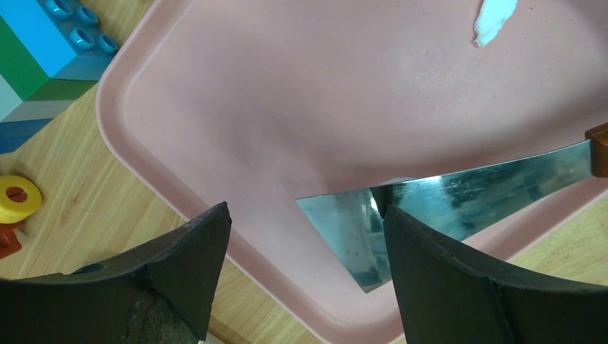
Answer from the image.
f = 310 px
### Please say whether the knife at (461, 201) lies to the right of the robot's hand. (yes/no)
Yes.

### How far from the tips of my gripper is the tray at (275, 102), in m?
0.061 m.

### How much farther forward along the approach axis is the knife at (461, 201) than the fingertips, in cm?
0.6 cm.

